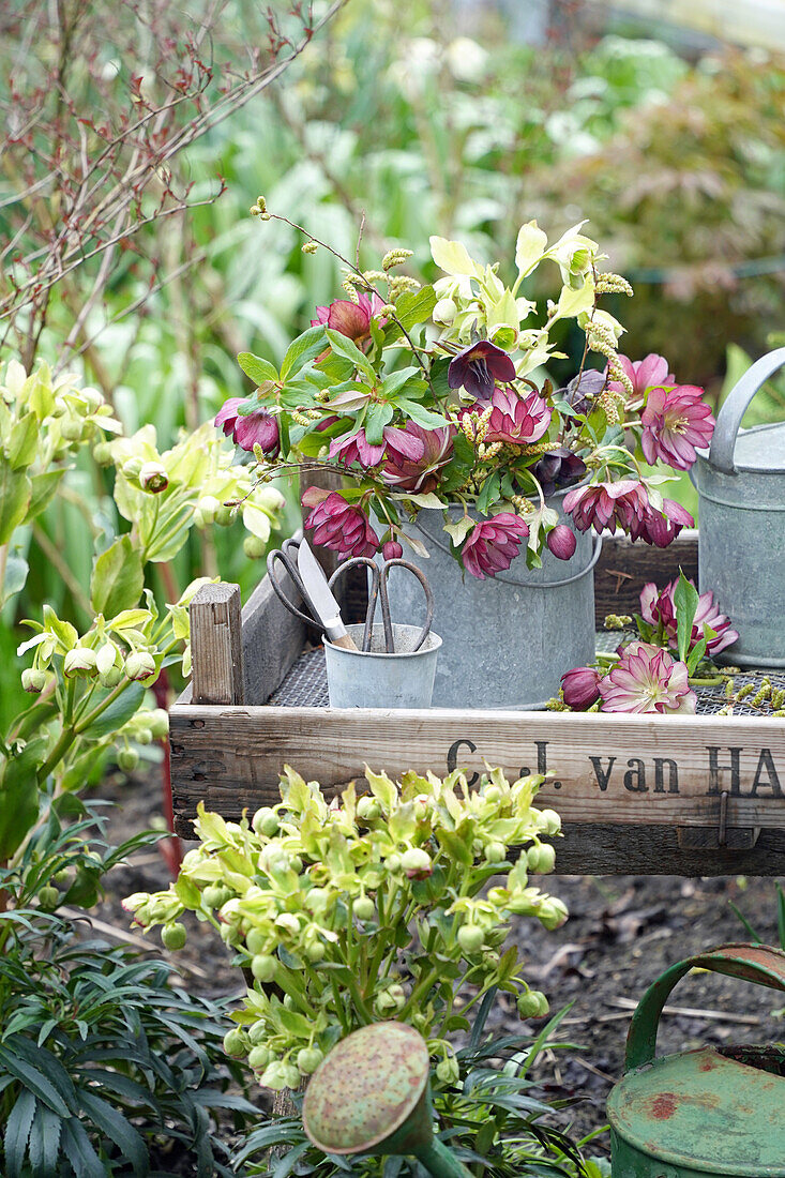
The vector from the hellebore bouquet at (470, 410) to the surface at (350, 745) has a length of 24 centimetres.
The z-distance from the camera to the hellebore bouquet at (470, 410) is 131 centimetres.
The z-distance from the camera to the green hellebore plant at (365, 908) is 114 centimetres.
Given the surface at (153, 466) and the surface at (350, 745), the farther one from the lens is the surface at (153, 466).
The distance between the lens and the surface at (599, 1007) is 190 centimetres.
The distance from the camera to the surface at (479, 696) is 136 centimetres.
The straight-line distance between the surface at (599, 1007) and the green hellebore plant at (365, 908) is 82 centimetres.
